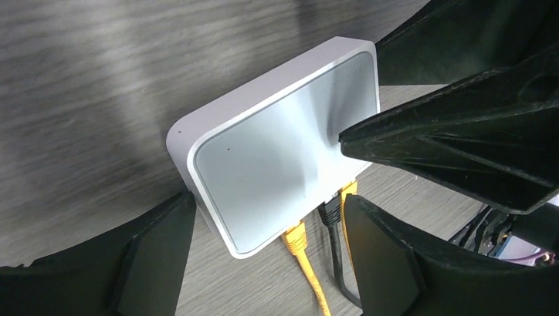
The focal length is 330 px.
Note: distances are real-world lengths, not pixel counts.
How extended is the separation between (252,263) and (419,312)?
13.2 cm

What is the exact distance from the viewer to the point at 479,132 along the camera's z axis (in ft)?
0.400

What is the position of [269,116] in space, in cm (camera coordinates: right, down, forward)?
(-0.4, -1.6, 13.2)

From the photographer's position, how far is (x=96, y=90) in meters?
0.112

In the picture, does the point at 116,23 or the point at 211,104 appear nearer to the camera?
the point at 116,23

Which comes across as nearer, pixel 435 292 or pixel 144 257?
pixel 435 292

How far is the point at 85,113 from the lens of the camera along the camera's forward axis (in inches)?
4.43

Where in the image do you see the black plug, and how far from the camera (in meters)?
(330, 213), 0.205 meters

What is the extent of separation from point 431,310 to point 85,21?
12.3 cm

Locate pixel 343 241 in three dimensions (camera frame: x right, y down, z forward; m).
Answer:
(0.047, 0.062, 0.246)

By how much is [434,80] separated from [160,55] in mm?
132

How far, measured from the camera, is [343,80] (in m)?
0.149

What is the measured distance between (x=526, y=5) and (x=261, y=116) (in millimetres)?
113

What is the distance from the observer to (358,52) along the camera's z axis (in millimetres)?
149

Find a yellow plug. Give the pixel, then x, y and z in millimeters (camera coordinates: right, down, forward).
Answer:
(296, 238), at (10, 47, 194)

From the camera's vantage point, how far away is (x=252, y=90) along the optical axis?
0.137 m

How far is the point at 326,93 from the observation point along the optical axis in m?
0.146

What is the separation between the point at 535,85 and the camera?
0.315 ft

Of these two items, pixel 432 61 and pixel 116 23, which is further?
pixel 432 61
